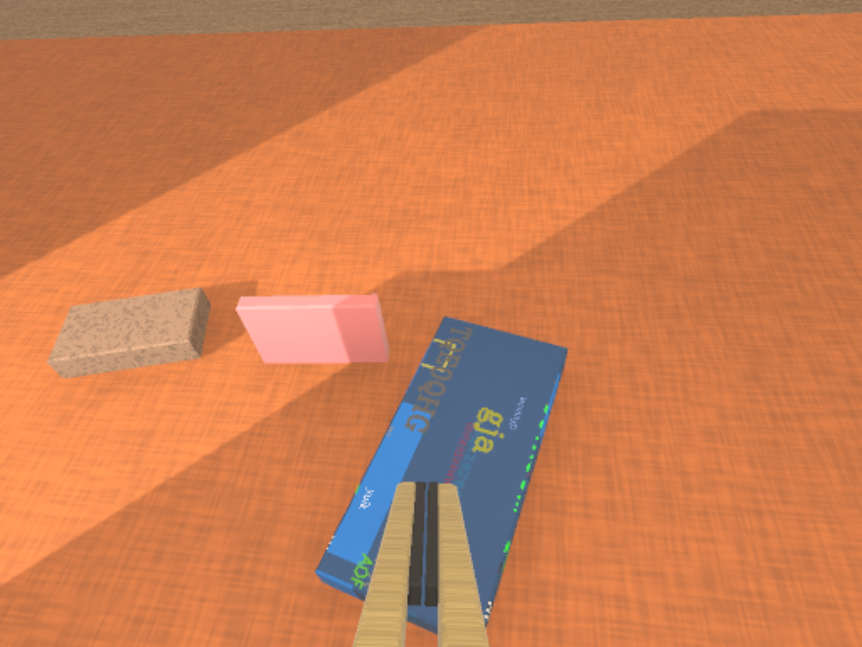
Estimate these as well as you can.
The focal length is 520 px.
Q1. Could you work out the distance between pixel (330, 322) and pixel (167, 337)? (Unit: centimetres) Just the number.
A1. 7.3

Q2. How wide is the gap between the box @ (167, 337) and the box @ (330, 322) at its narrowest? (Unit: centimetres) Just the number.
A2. 2.8

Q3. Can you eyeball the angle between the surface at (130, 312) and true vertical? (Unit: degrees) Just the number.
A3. 90

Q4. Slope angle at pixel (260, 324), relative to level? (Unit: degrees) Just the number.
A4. 90

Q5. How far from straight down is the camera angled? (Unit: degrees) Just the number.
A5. 41

